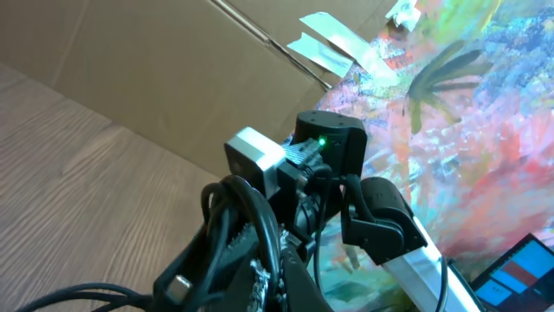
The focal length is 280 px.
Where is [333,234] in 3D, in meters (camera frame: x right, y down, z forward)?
(0.216, 0.301, 1.086)

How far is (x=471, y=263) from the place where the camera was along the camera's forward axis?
1.295m

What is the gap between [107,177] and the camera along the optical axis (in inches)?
25.23

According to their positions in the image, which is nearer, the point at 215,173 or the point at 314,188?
the point at 314,188

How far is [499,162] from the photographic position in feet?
3.323

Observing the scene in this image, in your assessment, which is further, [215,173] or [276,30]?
[215,173]

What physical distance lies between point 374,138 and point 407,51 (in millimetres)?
271

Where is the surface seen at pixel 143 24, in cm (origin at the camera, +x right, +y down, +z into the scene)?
(-32.1, -31.3, 66.4)

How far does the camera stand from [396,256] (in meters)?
0.290

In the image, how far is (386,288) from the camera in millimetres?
1311

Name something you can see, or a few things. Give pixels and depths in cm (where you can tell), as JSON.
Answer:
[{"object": "cables", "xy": [252, 212]}, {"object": "cardboard wall", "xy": [157, 69], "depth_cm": 72.3}]

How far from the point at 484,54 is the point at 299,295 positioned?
98.5 centimetres

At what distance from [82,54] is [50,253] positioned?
48.5 cm

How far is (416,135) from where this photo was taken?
3.009 feet

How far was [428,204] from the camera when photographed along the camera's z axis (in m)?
1.083

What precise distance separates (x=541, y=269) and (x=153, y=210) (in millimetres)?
1486

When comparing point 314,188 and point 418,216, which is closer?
point 314,188

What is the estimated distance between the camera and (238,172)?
218 mm
